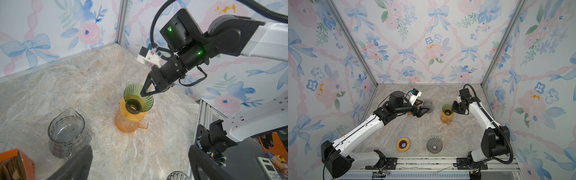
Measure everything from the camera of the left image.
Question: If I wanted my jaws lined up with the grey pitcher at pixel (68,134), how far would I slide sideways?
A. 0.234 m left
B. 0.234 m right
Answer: A.

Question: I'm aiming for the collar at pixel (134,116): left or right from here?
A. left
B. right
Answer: A.

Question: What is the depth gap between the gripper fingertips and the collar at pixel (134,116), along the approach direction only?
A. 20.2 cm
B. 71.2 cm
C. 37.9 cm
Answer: A.

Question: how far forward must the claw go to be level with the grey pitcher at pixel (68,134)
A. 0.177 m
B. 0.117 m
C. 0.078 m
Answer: A.

